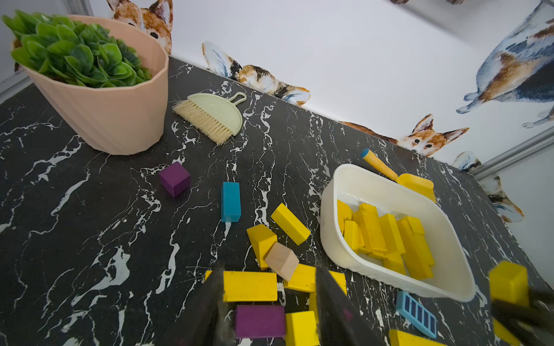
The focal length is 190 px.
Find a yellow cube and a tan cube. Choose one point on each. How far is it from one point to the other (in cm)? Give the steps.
Yellow cube: at (262, 238), depth ≈ 26.4 cm
Tan cube: at (281, 260), depth ≈ 24.5 cm
Offset in the image plane ≈ 3.1 cm
Depth offset = 26.4 - 24.5 = 1.9 cm
Distance = √(offset in the image plane² + depth offset²) = √(3.1² + 1.9²) = 3.6 cm
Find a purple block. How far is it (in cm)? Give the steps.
Position in the image: (260, 320)
Edges: (235, 321), (285, 321)
Span in the image = 285 - 235 = 50 px
Actual span ≈ 5.8 cm
Depth = focal length × actual span / span in the image = 190 × 5.8 / 50 = 22.0 cm
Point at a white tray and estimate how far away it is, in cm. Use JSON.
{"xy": [355, 186], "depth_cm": 37.2}
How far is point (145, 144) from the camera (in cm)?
28.9
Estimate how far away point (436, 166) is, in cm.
58.3
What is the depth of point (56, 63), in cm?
19.2
